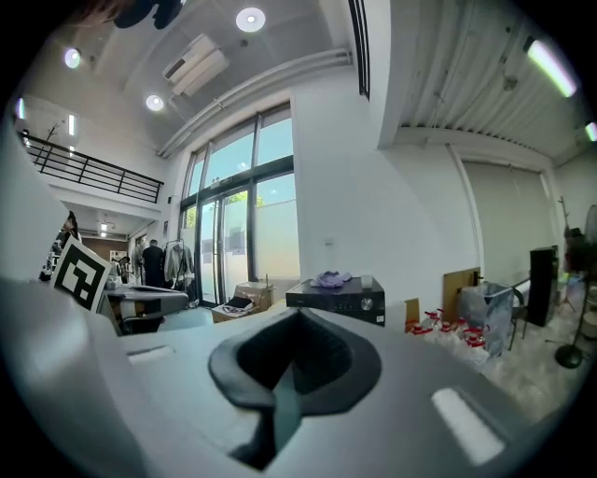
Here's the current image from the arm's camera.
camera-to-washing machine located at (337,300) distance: 0.73 meters.
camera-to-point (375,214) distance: 1.49 meters.
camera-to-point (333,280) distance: 0.92 meters.
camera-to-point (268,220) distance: 2.29 meters.
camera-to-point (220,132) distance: 3.03 meters.
